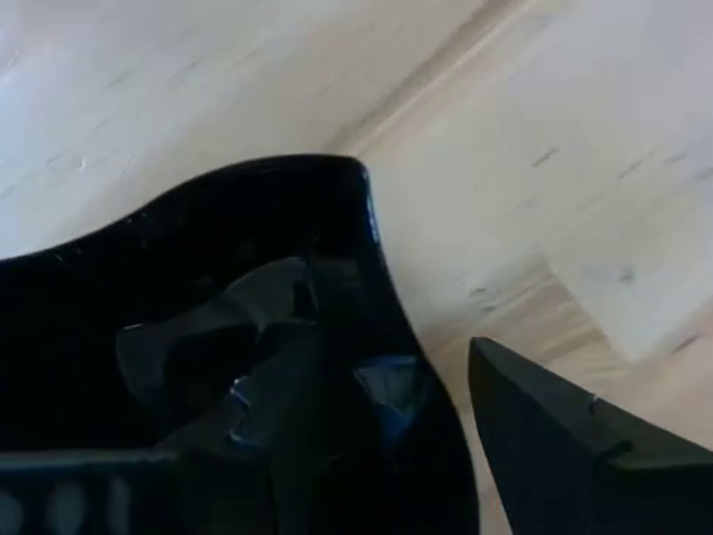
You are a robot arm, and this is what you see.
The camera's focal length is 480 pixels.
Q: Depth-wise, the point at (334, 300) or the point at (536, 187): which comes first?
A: The point at (334, 300)
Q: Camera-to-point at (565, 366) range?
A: 13.1 cm
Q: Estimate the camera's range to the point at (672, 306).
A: 13.1 cm
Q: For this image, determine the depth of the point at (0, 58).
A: 13.5 cm
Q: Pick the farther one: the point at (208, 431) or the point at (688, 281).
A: The point at (688, 281)
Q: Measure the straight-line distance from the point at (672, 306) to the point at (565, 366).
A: 3.4 cm
